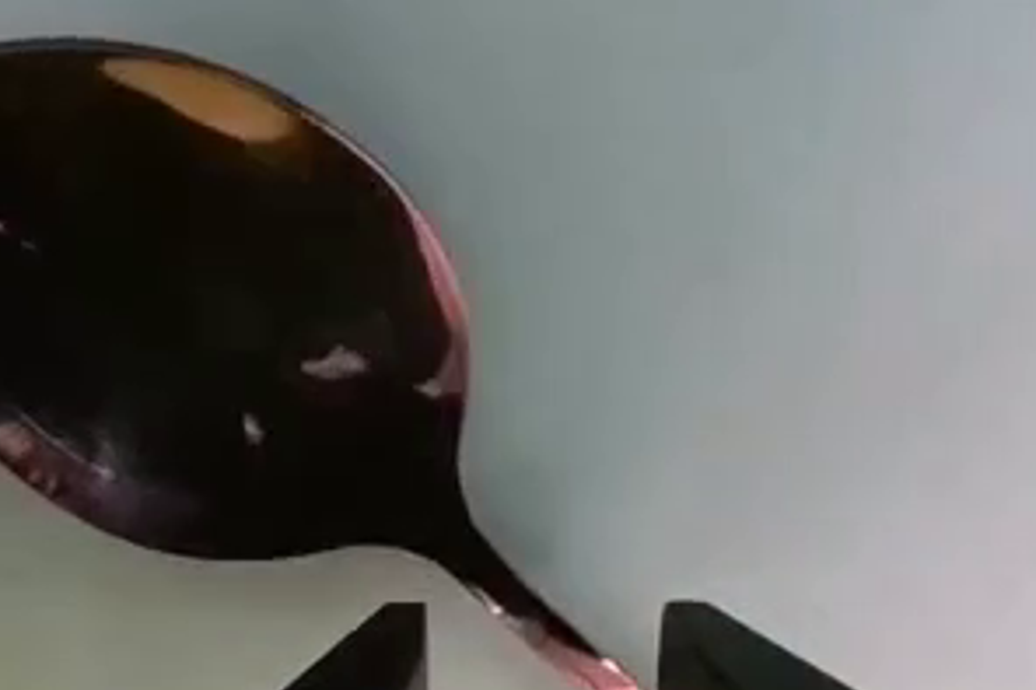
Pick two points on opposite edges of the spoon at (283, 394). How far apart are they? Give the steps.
Physical size ≈ 4.2 cm
Edge pixels: (218, 557), (377, 164)
Apparent size = √((377 - 218)² + (557 - 164)²) = 424 px
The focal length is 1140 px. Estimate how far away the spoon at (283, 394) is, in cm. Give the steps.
Distance = focal length × physical size / apparent size = 1140 × 4.2 / 424 = 11.3 cm
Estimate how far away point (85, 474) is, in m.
0.11
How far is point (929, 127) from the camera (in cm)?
11.3
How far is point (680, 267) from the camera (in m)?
0.11
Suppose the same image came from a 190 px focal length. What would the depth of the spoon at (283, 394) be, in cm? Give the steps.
Distance = focal length × physical size / apparent size = 190 × 4.2 / 424 = 1.9 cm
